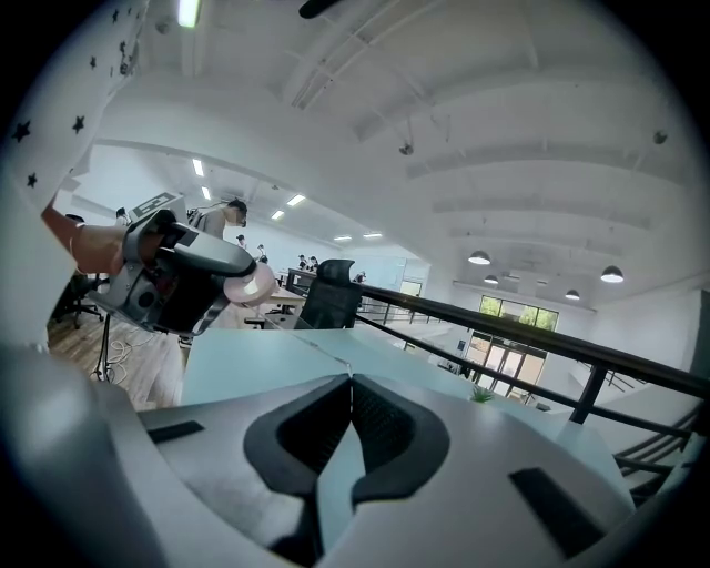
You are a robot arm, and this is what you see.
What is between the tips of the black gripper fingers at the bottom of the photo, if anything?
A thin string or cord
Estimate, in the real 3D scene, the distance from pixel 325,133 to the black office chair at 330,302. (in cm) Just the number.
266.2
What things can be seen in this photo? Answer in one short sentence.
There is a gripper, a light-coloured table, an office chair, a black railing, hanging lamps, glass doors and several people.
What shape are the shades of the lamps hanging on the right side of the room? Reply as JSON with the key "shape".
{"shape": "dome"}
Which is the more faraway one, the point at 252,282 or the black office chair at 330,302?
black office chair
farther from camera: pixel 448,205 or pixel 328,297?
pixel 448,205
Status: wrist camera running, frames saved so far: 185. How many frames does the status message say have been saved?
185 frames
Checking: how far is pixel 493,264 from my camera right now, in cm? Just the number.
495.5
